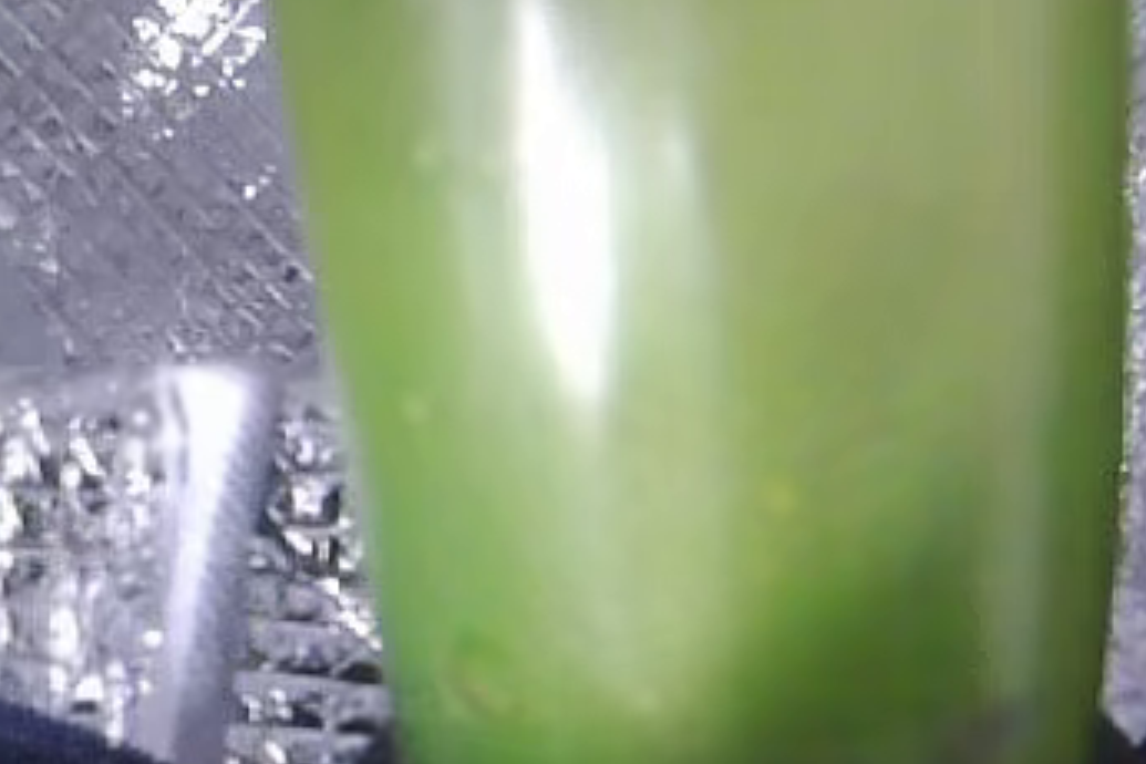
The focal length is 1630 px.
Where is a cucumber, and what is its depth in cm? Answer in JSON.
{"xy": [705, 58], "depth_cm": 7.0}
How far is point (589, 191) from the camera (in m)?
0.072
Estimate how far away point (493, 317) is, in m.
0.076
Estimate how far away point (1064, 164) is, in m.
0.079
